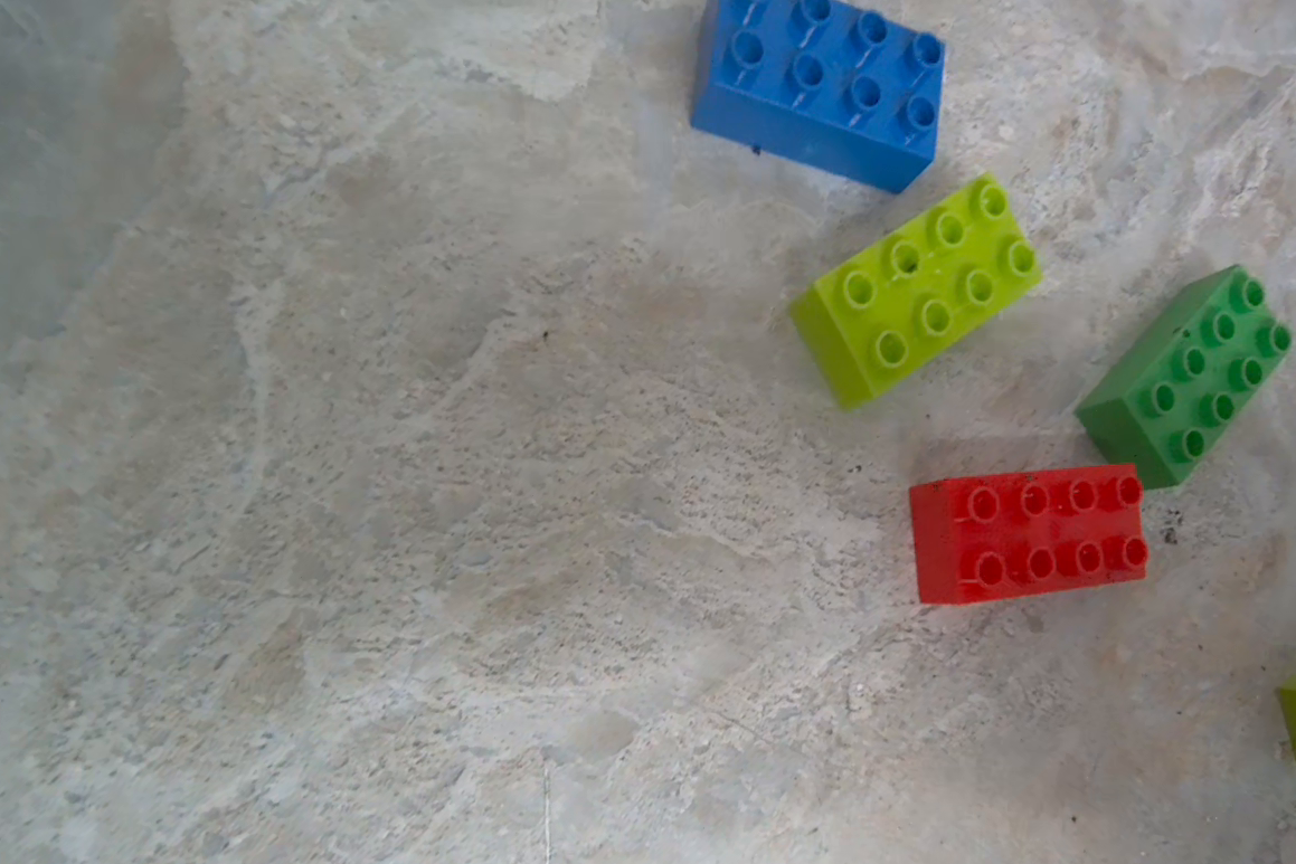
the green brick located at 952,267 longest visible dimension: 6.6 cm
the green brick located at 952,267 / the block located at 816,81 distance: 5.5 cm
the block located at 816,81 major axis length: 6.4 cm
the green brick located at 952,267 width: 3.0 cm
